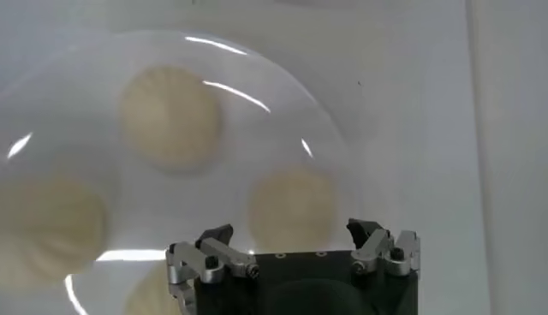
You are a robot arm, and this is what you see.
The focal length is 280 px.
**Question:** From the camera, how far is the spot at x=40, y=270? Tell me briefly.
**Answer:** Maybe 210 mm.

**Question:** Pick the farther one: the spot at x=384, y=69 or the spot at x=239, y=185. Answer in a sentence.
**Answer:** I think the spot at x=384, y=69.

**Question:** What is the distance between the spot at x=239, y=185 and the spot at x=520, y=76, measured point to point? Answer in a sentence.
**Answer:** That's roughly 326 mm.

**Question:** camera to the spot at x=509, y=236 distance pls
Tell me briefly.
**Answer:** Looks like 294 mm.

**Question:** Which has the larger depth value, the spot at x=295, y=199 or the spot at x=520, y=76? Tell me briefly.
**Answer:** The spot at x=520, y=76.

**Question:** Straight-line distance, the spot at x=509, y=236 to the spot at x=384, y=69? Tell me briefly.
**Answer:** Roughly 217 mm.

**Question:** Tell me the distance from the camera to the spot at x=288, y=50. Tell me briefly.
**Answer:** About 277 mm from the camera.

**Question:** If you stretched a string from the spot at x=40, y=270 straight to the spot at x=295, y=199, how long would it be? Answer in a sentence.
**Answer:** I'd say 203 mm.

